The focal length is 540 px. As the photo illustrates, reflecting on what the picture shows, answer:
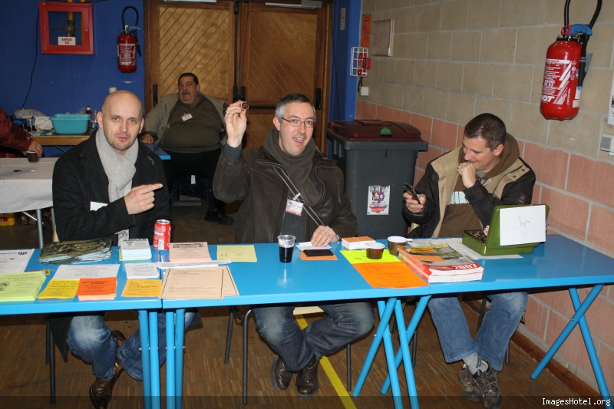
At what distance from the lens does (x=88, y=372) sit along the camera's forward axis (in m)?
2.68

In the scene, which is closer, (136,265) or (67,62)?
(136,265)

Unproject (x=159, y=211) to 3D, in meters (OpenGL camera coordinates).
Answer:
(-0.70, -0.03, -2.54)

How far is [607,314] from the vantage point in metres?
2.56

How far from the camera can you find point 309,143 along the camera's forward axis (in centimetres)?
266

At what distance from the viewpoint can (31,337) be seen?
300cm

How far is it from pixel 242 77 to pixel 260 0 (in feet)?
2.76

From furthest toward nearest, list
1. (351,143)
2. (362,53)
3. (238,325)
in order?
(362,53) > (351,143) > (238,325)

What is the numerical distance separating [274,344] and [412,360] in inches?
35.8

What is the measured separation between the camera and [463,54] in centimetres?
363

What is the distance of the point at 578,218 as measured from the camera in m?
2.69

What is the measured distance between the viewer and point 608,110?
8.06 ft

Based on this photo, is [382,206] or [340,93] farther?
[340,93]

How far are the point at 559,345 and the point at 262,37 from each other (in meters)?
4.58

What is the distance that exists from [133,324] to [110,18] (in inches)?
148

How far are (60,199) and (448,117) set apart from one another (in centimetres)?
263

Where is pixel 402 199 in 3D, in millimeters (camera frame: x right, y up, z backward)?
(733, 35, -4141)

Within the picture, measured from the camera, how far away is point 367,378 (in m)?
2.75

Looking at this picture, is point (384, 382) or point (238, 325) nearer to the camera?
point (384, 382)

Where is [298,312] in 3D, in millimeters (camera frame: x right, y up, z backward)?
(-36, -481, -2398)

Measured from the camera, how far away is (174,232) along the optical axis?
4.95 m

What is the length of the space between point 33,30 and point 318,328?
4.76 metres

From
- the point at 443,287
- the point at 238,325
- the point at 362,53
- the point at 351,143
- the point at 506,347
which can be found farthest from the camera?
the point at 362,53
